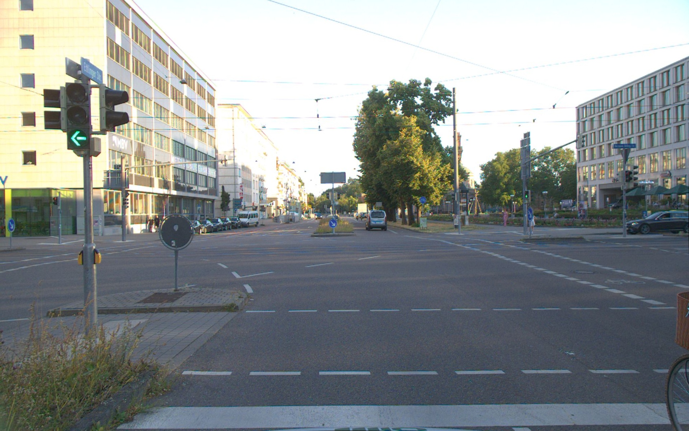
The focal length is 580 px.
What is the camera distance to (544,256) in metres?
19.0

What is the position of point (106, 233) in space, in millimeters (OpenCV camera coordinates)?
(-22544, 1861, 53543)

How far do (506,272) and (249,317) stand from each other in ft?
28.0

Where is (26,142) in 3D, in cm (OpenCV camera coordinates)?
(-2910, -596, 5214)

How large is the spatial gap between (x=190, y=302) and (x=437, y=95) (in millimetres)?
60862

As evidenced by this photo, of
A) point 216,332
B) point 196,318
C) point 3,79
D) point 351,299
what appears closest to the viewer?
point 216,332

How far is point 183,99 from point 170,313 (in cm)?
7477

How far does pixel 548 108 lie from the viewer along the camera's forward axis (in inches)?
914

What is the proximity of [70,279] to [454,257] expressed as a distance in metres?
11.7

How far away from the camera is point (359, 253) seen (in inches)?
882

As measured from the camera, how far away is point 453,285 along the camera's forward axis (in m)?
13.0

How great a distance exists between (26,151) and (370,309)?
171 ft

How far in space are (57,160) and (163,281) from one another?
44047 mm

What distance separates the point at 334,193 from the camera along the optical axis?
152 feet

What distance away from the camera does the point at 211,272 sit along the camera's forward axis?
53.9 ft

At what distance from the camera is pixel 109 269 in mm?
17886

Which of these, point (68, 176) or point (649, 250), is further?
point (68, 176)

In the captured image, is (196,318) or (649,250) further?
(649,250)

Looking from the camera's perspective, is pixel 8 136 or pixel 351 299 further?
pixel 8 136

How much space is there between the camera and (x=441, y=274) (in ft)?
49.7

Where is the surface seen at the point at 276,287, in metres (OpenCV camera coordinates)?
(-1.62, 1.58, 12.67)

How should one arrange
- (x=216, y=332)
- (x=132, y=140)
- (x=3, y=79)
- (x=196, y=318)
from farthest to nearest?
(x=132, y=140) → (x=3, y=79) → (x=196, y=318) → (x=216, y=332)

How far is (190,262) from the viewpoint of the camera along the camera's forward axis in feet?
64.6
